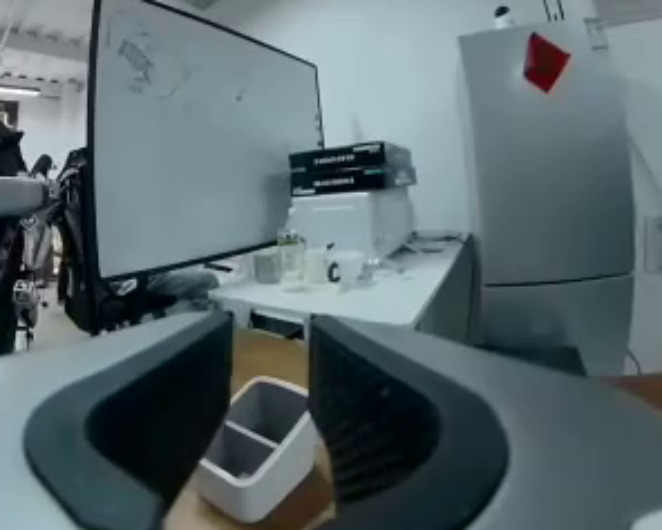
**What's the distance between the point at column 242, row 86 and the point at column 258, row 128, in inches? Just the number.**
7

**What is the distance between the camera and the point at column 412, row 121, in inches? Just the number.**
67

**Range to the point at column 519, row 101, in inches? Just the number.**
38

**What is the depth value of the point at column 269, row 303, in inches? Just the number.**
36

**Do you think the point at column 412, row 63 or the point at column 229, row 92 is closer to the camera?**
point at column 229, row 92

